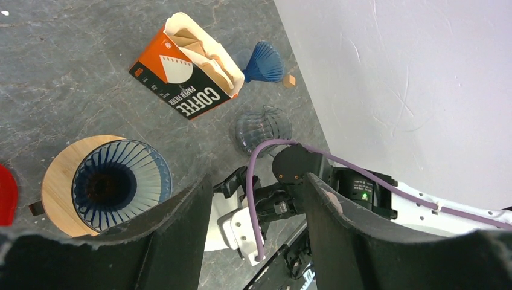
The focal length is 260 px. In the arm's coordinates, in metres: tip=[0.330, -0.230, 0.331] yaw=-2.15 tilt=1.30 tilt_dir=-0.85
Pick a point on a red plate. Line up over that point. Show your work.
Red plate: pixel (8, 182)
Going straight down, the gripper lands at: (127, 204)
Error right in the image: about -0.107 m
Error up in the image: about 0.022 m
Image right, in the arm's axes = (cos(yaw), sin(yaw)) = (cos(-2.15), sin(-2.15)) = (-0.547, -0.837)
Image up, in the arm's axes = (-sin(yaw), cos(yaw)) = (0.837, -0.547)
Move = error right * image right + error up * image up = -0.107 * (-0.547, -0.837) + 0.022 * (0.837, -0.547) = (0.077, 0.078) m
Target = tip + move = (0.330, -0.230) + (0.077, 0.078) = (0.407, -0.152) m
Distance to move = sqrt(0.077^2 + 0.078^2) = 0.110 m
Already lined up (within 0.02 m)? 0.110 >= 0.02, so no
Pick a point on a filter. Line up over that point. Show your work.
Filter: pixel (121, 180)
Going straight down, the gripper lands at: (127, 204)
Error right in the image: about -0.009 m
Error up in the image: about 0.028 m
Image right, in the arm's axes = (cos(yaw), sin(yaw)) = (cos(-2.15), sin(-2.15)) = (-0.547, -0.837)
Image up, in the arm's axes = (-sin(yaw), cos(yaw)) = (0.837, -0.547)
Move = error right * image right + error up * image up = -0.009 * (-0.547, -0.837) + 0.028 * (0.837, -0.547) = (0.028, -0.008) m
Target = tip + move = (0.330, -0.230) + (0.028, -0.008) = (0.358, -0.238) m
Distance to move = sqrt(0.028^2 + (-0.008)^2) = 0.029 m
Already lined up (within 0.02 m)? 0.029 >= 0.02, so no
